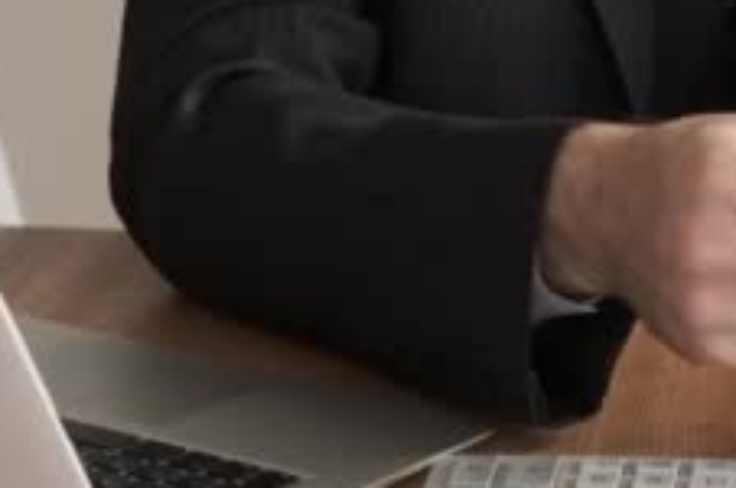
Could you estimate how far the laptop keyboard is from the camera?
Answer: Around 1.67m
